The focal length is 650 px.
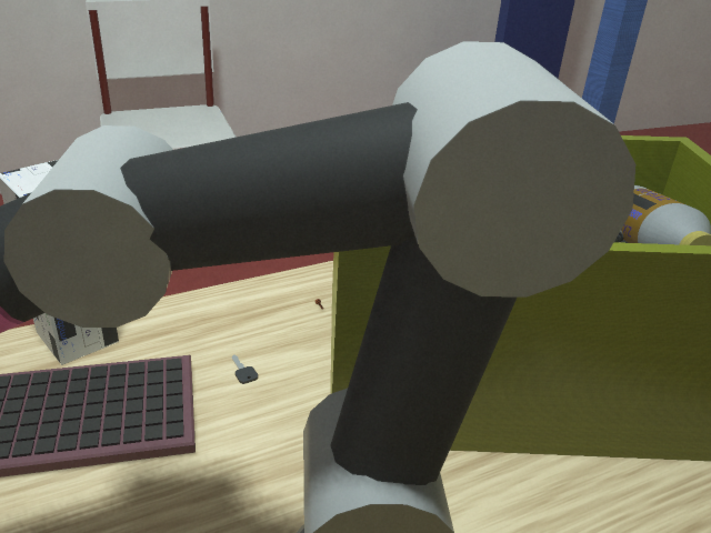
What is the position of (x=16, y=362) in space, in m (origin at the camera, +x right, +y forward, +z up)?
(-0.367, 0.678, -0.104)

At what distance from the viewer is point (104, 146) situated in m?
0.373

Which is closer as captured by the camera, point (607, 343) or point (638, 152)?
point (607, 343)

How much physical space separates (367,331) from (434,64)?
0.142 m

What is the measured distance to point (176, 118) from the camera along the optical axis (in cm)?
231.9

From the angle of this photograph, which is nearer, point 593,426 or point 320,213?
point 320,213

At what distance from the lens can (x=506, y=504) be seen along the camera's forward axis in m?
0.566

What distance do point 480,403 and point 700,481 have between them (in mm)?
211

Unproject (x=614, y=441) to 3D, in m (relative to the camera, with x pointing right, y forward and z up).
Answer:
(0.236, 0.610, -0.160)

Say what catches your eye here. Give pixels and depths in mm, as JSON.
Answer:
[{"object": "key", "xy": [244, 372], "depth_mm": 684}, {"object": "keyboard", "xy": [22, 424], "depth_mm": 582}]

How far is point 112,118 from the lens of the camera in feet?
7.512

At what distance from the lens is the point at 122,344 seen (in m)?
0.715

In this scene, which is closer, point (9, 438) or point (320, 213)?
point (320, 213)

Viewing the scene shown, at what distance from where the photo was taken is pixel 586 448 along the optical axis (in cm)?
61.5

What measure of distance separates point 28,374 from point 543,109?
58.7 cm

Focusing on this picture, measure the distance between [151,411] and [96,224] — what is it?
32.7 cm

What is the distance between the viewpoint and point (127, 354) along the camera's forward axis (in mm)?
701

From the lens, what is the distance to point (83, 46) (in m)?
2.577
